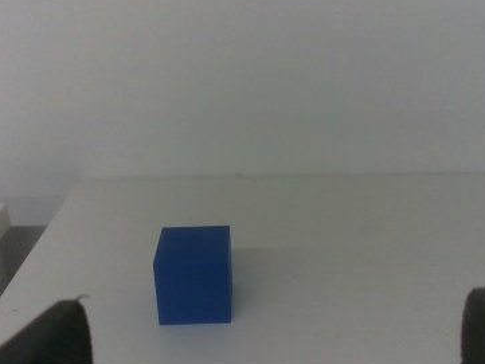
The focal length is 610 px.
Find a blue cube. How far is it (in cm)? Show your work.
Position in the image: (192, 267)
Edge pixels: (191, 228), (193, 323)
Size in the image = sqrt((193 - 191)^2 + (323 - 228)^2) = 95 px
Physical size: about 6.8 cm
Distance = focal length * physical size / size in the image = 610 * 6.8 / 95 = 43.7 cm
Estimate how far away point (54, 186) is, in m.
0.656
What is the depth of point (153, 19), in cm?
58.0
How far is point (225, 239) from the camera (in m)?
0.430
